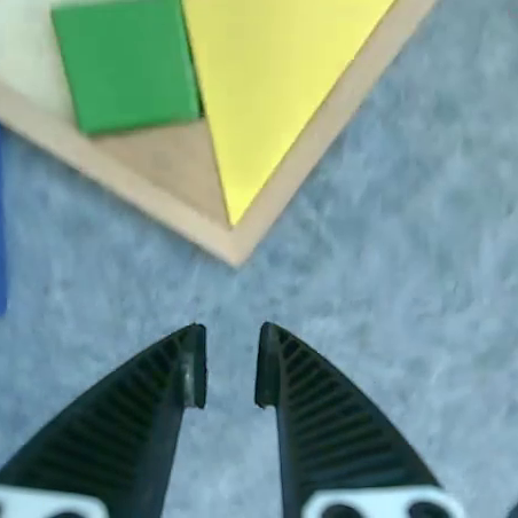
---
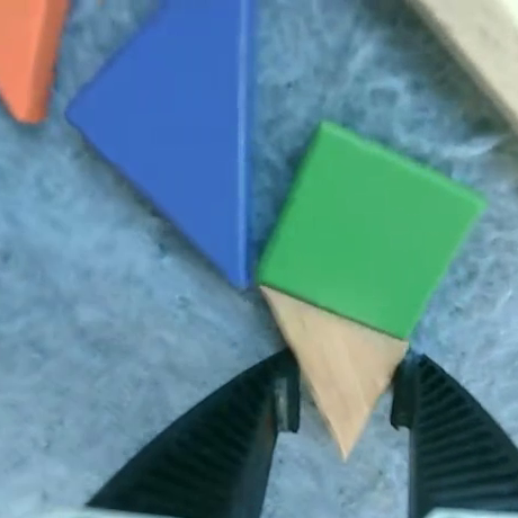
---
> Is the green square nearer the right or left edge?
right
